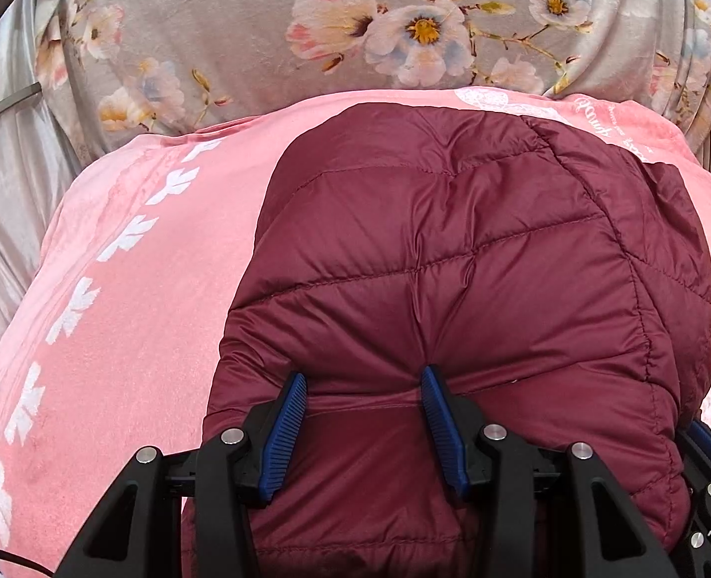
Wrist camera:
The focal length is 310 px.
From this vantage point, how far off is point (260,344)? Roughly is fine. Approx. 123 millimeters.
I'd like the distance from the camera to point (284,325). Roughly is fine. Approx. 121 millimeters.
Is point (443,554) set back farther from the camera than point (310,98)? No.
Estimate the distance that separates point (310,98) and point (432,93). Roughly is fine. Approx. 255 millimeters.
